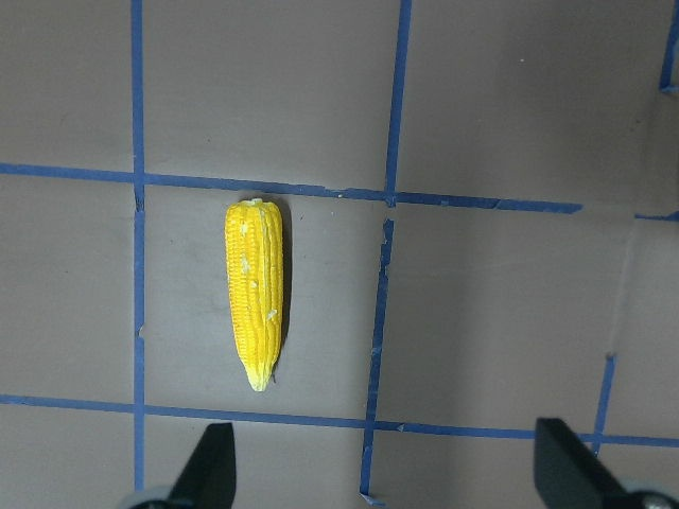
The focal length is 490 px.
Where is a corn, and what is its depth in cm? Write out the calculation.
Position in the image: (253, 225)
Endpoints: (252, 199), (256, 390)
Size in pixels = sqrt((256 - 252)^2 + (390 - 199)^2) = 191 px
Actual size ≈ 18.2 cm
Distance = focal length * actual size / size in pixels = 490 * 18.2 / 191 = 46.7 cm
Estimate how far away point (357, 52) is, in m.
0.44
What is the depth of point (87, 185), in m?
0.46
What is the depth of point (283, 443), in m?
0.52
